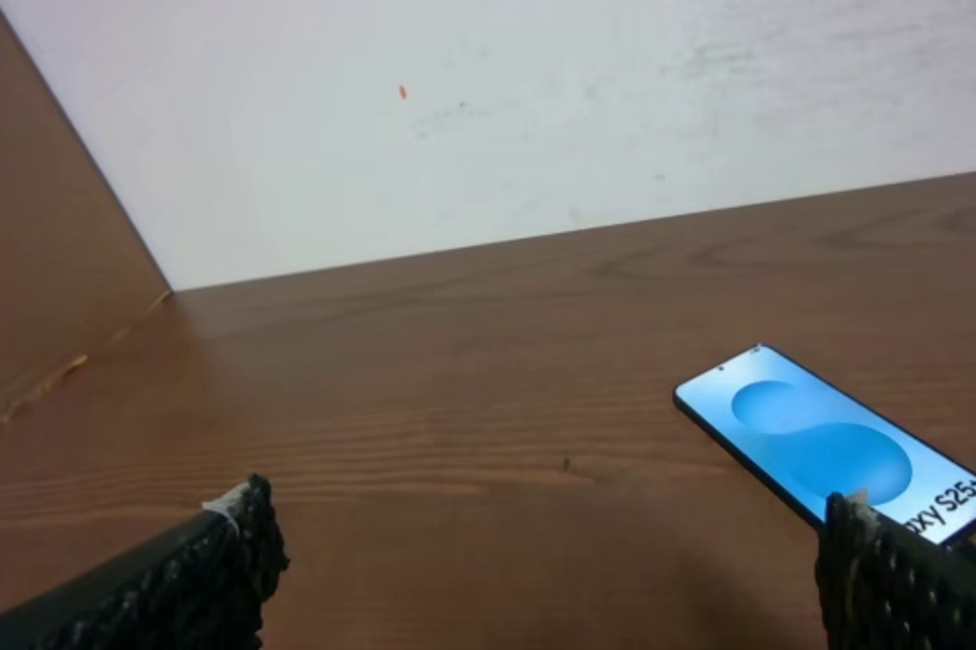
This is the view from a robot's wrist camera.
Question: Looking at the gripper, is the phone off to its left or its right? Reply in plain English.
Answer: From what I can see, right.

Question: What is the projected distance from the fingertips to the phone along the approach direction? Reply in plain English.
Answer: Around 16.8 centimetres forward.

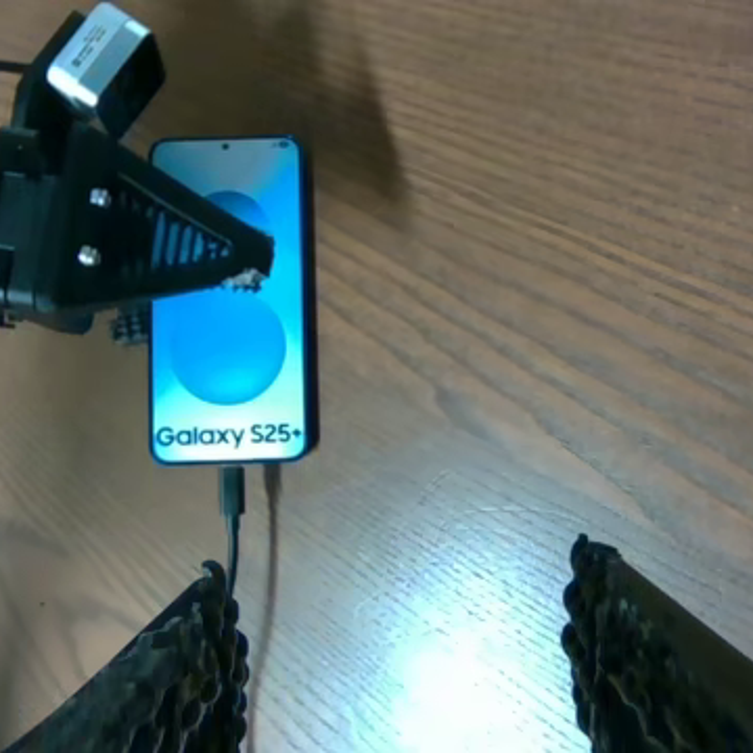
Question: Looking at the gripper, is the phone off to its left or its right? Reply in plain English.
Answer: From what I can see, left.

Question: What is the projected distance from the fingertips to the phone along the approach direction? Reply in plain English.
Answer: Around 23.4 centimetres forward.

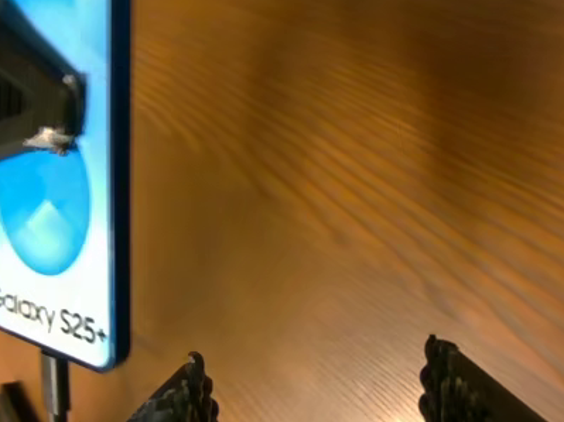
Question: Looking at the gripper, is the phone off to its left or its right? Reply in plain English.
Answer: From what I can see, left.

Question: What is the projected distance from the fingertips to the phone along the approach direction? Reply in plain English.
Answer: Around 6.4 centimetres forward.

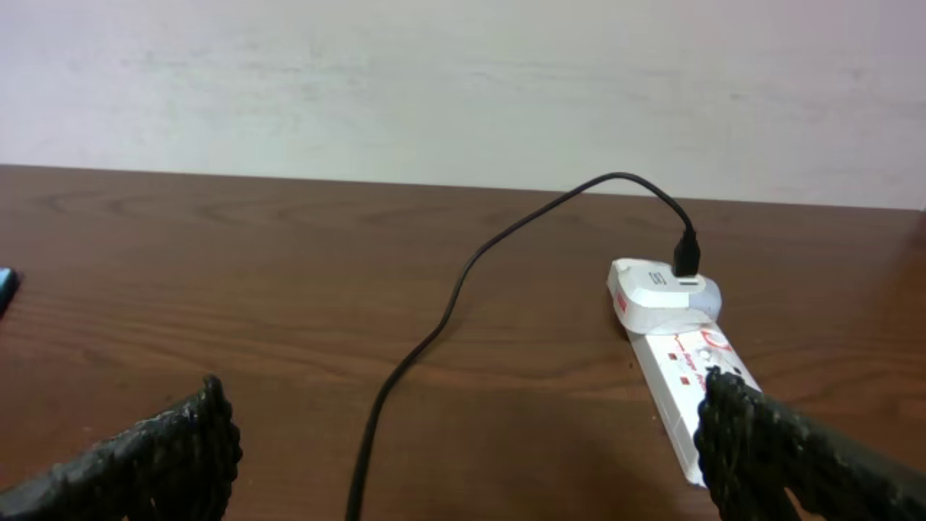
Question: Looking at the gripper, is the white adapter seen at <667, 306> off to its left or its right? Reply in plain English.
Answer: From what I can see, right.

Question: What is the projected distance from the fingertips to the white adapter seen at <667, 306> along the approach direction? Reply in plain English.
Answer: Around 20.6 centimetres forward.

